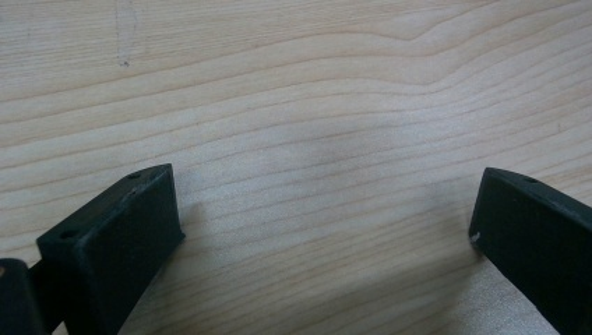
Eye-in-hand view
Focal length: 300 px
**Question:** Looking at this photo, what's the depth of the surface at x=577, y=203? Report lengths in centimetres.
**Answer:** 6.4

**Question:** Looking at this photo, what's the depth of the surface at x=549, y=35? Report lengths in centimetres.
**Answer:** 13.3

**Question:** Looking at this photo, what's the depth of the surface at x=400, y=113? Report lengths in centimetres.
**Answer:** 11.5

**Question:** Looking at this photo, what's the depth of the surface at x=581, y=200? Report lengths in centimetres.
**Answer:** 10.1

